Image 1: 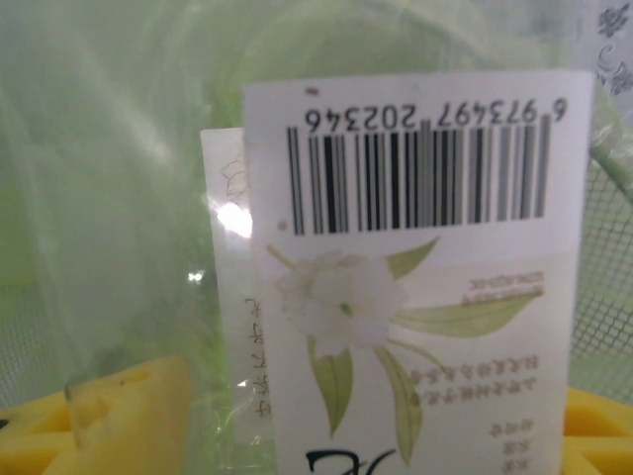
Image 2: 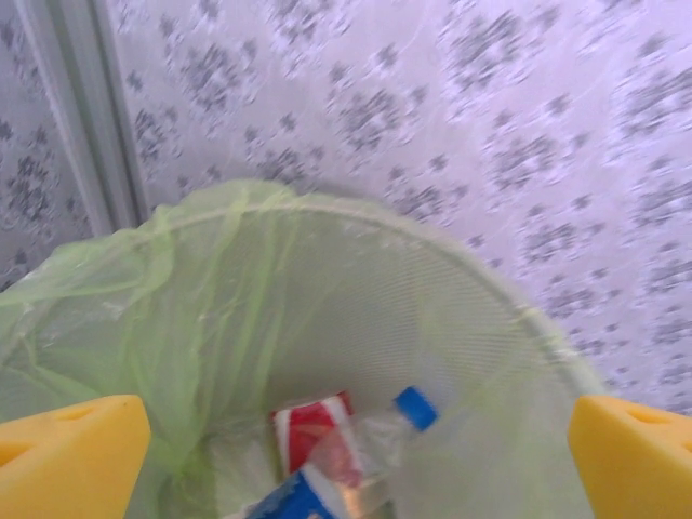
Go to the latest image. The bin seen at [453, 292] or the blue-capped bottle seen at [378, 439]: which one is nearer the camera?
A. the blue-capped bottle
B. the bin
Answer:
B. the bin
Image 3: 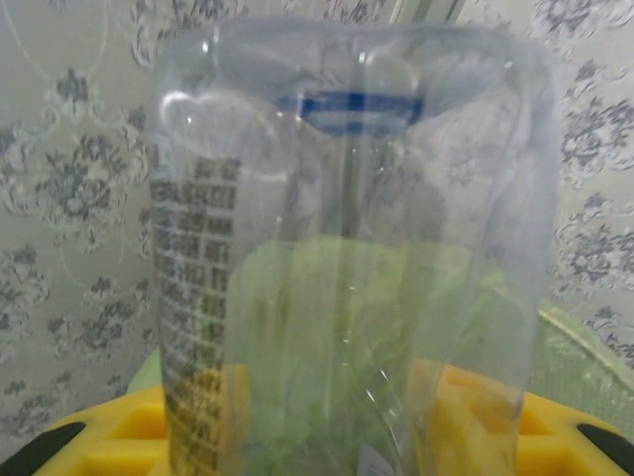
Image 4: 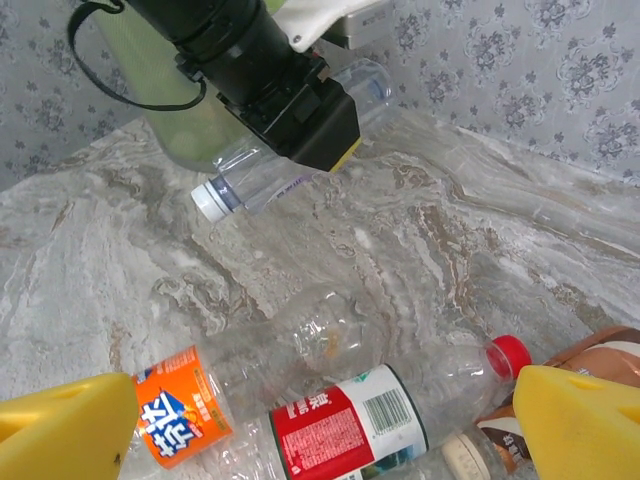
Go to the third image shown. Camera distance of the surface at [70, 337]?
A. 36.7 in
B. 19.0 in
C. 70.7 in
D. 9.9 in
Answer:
D. 9.9 in
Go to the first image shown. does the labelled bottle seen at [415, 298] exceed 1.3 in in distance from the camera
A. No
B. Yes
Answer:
B. Yes
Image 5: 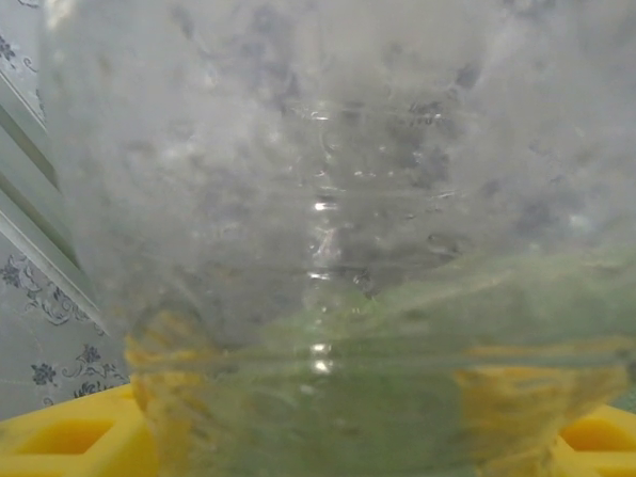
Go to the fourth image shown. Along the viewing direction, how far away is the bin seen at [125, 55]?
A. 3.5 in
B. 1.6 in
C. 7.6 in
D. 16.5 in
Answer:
D. 16.5 in
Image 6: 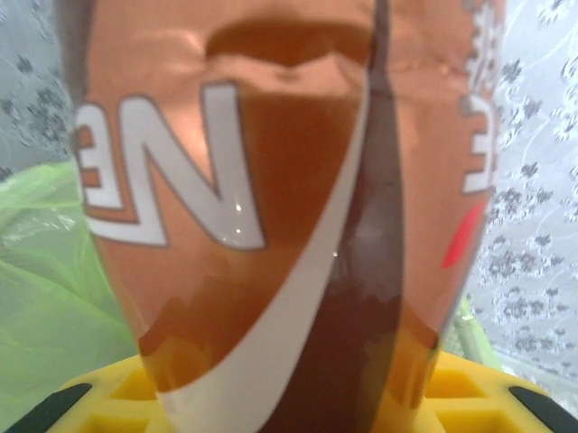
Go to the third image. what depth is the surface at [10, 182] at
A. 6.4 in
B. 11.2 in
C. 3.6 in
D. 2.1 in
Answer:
A. 6.4 in
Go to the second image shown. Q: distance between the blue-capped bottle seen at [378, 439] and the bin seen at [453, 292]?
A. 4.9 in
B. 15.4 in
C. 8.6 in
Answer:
A. 4.9 in
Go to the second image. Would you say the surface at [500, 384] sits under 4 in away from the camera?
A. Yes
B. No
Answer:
B. No
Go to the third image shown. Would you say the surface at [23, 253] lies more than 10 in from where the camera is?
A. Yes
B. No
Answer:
B. No
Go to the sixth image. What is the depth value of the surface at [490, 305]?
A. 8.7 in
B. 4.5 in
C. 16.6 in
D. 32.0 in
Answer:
C. 16.6 in
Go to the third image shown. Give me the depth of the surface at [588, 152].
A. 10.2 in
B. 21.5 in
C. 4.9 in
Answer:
A. 10.2 in
